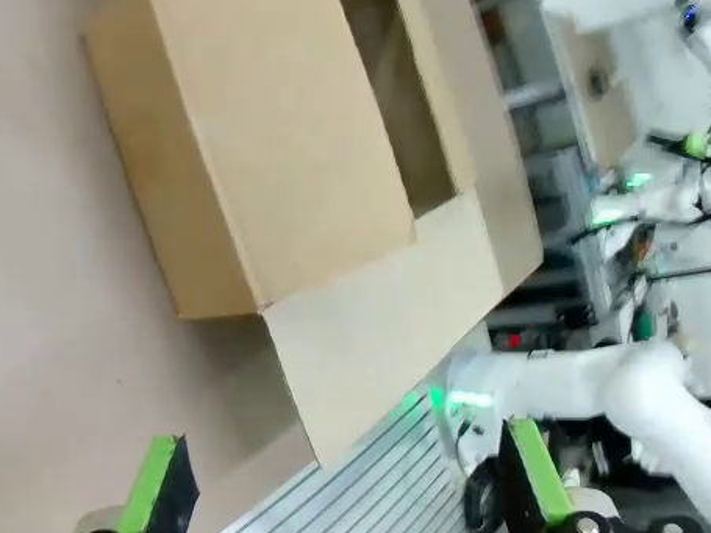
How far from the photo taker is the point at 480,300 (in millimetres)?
600

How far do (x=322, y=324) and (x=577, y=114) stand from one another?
1573 mm

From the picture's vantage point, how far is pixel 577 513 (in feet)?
0.314

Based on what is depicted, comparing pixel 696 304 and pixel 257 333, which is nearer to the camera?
pixel 257 333

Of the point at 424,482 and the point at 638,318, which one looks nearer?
the point at 424,482

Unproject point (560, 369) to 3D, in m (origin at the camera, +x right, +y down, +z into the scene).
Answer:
(0.324, 0.160, 0.848)

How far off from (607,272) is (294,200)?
1675 mm

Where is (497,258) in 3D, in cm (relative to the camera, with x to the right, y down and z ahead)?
(22.0, -1.2, 86.0)

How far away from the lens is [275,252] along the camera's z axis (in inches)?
14.26

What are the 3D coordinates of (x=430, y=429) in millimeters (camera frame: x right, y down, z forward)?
(127, 267, 909)

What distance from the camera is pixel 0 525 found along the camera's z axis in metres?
0.295

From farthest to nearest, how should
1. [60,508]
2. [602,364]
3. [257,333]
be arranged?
[602,364], [257,333], [60,508]

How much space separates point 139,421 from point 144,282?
105mm

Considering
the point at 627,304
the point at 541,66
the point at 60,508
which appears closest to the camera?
the point at 60,508

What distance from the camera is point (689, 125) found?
250.9 centimetres

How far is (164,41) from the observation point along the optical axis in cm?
32.6

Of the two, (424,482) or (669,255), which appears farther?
(669,255)

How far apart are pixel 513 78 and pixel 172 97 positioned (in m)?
3.502

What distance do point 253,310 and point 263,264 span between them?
30 millimetres

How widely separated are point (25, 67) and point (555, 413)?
2.785 ft

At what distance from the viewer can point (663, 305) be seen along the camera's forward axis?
227.6 cm

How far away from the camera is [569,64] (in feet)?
5.510

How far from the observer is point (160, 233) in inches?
15.84
